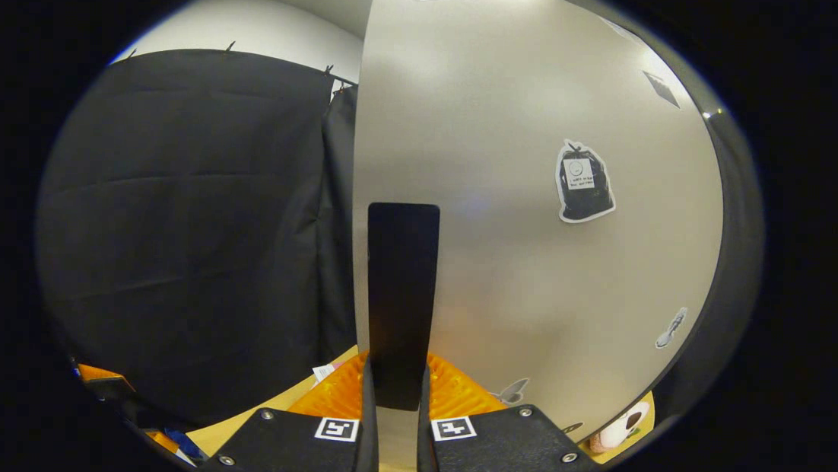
Operator: the door handle at x=402, y=301, width
Robot: 3.3 cm.
